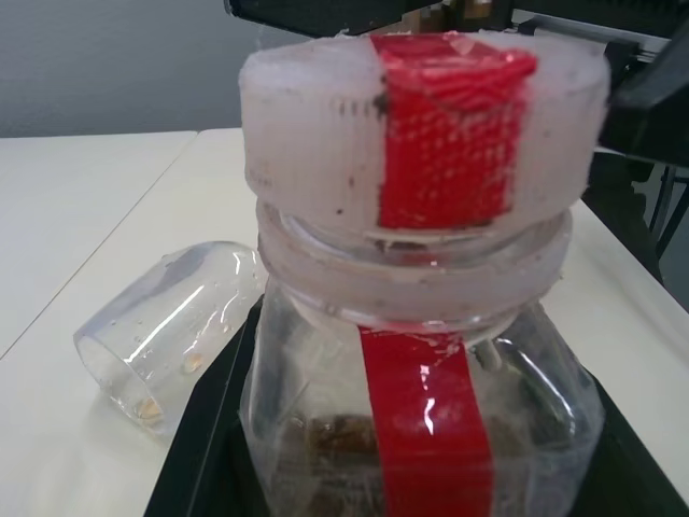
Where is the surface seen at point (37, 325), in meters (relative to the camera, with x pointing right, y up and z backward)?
(-0.196, -0.040, -0.270)

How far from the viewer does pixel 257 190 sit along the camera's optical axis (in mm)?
65

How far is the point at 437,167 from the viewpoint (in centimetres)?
6.1

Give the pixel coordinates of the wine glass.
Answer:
(172, 333)

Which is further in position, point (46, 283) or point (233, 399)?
point (46, 283)

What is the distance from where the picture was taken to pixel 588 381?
6.7cm

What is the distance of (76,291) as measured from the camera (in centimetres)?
29.9

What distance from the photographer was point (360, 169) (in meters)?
0.06

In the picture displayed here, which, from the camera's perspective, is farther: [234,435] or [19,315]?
[19,315]

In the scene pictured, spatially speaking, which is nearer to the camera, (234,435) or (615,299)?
(234,435)

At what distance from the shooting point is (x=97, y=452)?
0.20 m

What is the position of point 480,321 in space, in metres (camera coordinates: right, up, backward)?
(0.020, -0.009, -0.063)

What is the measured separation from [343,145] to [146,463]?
0.625ft

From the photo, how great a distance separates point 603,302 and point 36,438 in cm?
32.8

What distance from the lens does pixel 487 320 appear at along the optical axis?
0.207ft

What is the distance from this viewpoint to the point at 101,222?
37.9 centimetres

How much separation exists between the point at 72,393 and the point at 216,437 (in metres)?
0.21
